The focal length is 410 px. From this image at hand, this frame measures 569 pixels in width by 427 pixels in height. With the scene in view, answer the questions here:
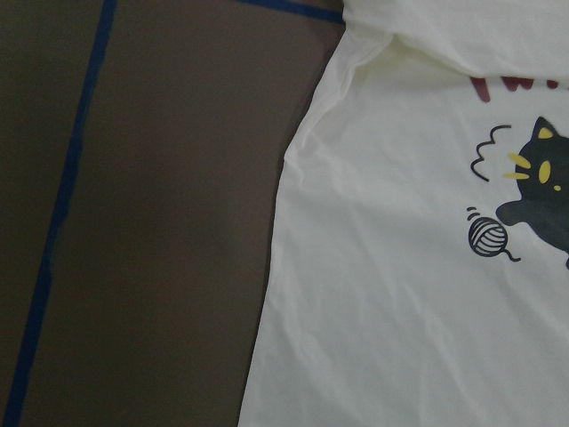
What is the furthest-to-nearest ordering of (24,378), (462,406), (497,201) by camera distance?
(497,201), (462,406), (24,378)

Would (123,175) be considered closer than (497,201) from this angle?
Yes

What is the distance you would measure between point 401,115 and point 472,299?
0.149 m

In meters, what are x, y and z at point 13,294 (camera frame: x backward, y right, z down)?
(-0.272, -0.179, 0.051)

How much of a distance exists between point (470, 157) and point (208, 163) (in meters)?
0.202

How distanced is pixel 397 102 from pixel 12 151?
0.920 ft

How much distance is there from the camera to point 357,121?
314 mm

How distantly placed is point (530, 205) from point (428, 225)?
8.8 centimetres

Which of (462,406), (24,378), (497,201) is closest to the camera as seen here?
(24,378)

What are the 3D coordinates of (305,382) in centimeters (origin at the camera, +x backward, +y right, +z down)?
(-28.9, 1.4, 11.6)

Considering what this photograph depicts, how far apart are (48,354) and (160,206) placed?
0.120 metres

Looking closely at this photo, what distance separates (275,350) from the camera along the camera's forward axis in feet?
0.946

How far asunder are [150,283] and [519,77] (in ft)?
1.087

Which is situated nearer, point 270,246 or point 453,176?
point 270,246

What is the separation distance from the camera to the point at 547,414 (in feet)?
0.997

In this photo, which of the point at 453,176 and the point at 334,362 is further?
the point at 453,176

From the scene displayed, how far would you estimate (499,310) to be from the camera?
311 millimetres

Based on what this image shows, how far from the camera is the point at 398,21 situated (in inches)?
11.60

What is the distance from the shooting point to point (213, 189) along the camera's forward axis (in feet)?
0.973

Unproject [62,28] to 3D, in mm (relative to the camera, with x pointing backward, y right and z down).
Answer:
(-298, -161, -136)

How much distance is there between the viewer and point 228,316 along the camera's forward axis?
11.35 inches

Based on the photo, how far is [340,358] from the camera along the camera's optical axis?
0.966 feet

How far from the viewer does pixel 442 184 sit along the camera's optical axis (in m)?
0.317
